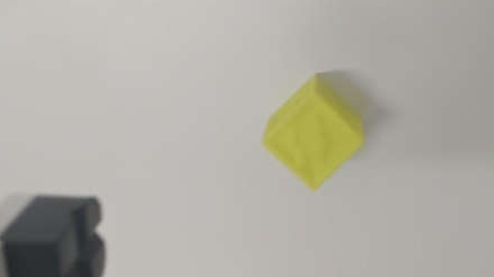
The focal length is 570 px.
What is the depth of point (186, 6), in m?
0.429
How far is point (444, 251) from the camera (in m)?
0.477
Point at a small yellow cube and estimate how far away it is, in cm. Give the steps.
Location: (314, 131)
Edge pixels: (284, 163), (346, 101)
Apparent size = √((346 − 284)² + (163 − 101)²) = 88 px
Real size ≈ 6.6 cm
Distance = focal length × real size / apparent size = 570 × 6.6 / 88 = 42.8 cm
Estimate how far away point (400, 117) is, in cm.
45.1
